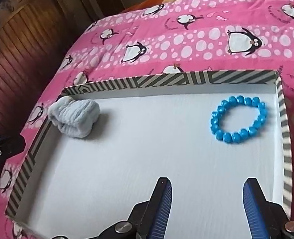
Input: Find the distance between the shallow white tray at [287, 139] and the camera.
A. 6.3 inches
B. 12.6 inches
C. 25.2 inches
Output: A
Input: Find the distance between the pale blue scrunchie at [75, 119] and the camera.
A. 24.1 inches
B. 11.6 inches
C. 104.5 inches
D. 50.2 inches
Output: B
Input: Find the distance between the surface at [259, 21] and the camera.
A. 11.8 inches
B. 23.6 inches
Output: A
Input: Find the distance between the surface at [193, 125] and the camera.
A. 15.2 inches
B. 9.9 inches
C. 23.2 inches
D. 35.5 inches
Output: B
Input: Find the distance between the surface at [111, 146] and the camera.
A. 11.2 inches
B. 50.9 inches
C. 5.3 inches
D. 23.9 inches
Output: A
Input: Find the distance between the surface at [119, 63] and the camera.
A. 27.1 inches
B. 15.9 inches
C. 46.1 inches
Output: B
